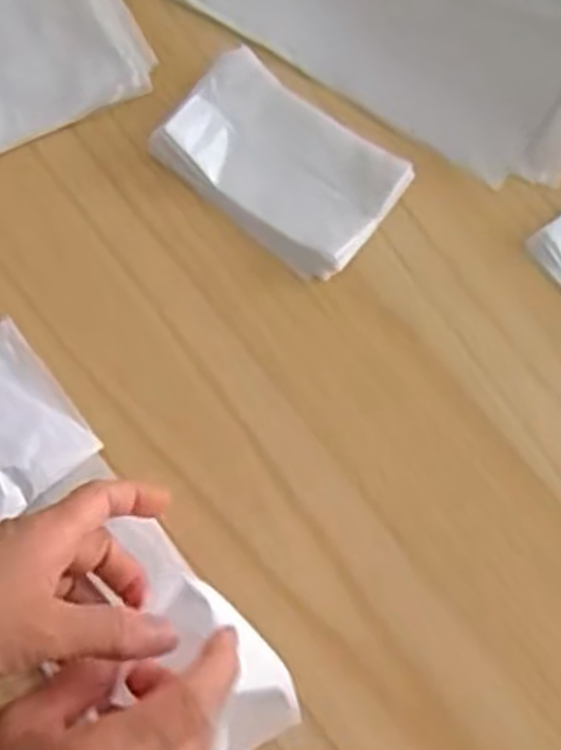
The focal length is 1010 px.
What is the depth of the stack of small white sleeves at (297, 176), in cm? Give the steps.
Edges: (192, 88), (376, 231)
True size: about 13.3 cm
Apparent size = sqrt((376 - 192)^2 + (231 - 88)^2) = 233 px
Distance from the camera = focal length * true size / apparent size = 1010 * 13.3 / 233 = 57.7 cm
